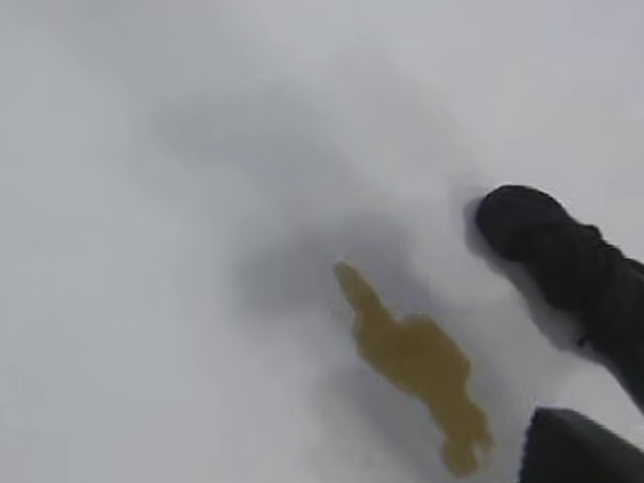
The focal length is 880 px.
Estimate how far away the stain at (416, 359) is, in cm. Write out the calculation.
True size ≈ 11.2 cm
Endpoints: (342, 262), (489, 454)
Size in the image = √((489 − 342)² + (454 − 262)²) = 242 px
Distance = focal length × true size / size in the image = 880 × 11.2 / 242 = 40.7 cm
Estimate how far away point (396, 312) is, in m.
0.425
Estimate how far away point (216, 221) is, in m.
0.416
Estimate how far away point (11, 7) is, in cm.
43.5
